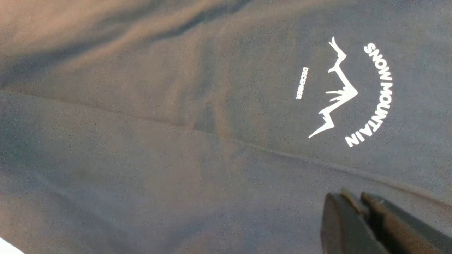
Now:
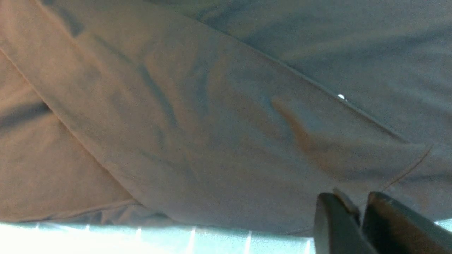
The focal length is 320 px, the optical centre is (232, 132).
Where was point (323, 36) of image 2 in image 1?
out of view
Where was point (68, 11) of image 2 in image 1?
out of view
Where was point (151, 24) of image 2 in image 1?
out of view
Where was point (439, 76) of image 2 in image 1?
out of view
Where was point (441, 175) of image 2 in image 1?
out of view
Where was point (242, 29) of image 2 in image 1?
out of view
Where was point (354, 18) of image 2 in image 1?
out of view
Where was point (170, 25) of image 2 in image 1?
out of view
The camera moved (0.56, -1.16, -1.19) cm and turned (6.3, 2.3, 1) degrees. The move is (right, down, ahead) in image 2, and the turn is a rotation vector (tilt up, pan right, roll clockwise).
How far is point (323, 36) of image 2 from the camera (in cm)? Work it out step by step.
Match in image 1: out of view, so can't triangulate
Depth by eye ≈ 32.4 cm
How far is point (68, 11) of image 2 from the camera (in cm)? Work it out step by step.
Match in image 1: out of view, so can't triangulate
Depth by eye ≈ 36.3 cm
